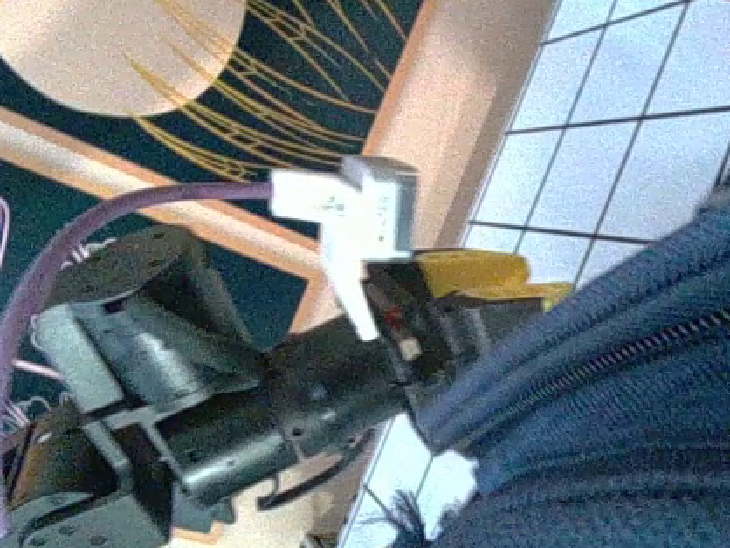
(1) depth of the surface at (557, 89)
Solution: The estimated depth of the surface at (557, 89) from the camera is 66.6 cm.
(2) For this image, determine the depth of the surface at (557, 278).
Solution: The surface at (557, 278) lies at roughly 55.5 cm from the camera.
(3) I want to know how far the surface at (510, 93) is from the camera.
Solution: The range from the camera to the surface at (510, 93) is 75.2 cm.
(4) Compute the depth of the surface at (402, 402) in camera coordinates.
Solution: The surface at (402, 402) lies at roughly 30.7 cm from the camera.
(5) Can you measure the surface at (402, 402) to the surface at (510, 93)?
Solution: The surface at (402, 402) and the surface at (510, 93) sit about 53.1 cm from each other.
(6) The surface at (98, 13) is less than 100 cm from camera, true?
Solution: yes
